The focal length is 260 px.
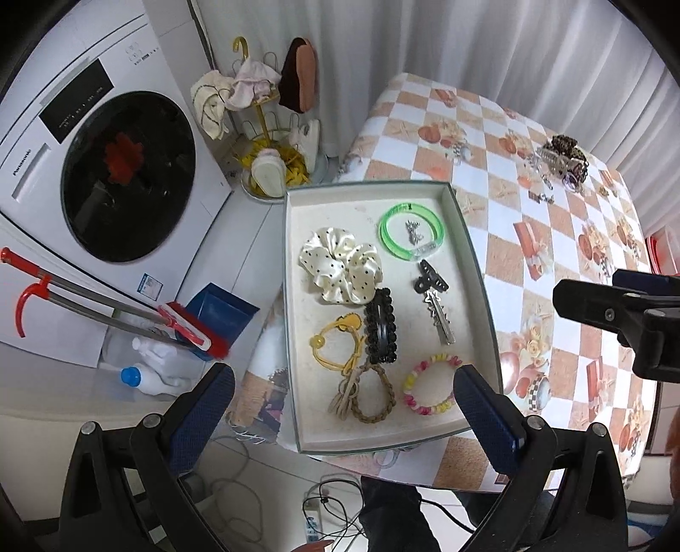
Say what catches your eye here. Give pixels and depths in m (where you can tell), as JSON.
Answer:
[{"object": "shallow white cardboard tray", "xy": [475, 271], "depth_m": 0.270}, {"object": "bright green plastic bangle", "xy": [411, 231]}, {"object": "black beaded snap clip", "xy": [381, 325], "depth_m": 0.267}, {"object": "yellow hair tie", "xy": [337, 346]}]

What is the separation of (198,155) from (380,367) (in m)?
0.90

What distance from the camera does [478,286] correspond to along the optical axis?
266mm

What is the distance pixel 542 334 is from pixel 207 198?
1.08m

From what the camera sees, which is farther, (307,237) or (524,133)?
(524,133)

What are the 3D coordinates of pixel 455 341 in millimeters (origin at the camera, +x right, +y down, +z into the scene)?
(125, 57, 269)

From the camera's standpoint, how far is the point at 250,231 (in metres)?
0.99

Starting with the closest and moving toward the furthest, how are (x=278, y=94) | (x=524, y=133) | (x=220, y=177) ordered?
(x=524, y=133)
(x=278, y=94)
(x=220, y=177)

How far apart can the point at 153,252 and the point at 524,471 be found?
0.93m

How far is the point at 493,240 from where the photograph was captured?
31.7 cm

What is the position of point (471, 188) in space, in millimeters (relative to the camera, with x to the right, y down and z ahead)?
(197, -156, 348)

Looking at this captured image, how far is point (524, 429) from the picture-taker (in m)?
0.06

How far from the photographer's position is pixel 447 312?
0.28 m

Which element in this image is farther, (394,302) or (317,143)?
(317,143)

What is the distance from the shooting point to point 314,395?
0.25 meters

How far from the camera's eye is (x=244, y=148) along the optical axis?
1151 mm

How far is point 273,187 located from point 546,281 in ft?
3.07

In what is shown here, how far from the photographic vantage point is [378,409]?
0.25 meters
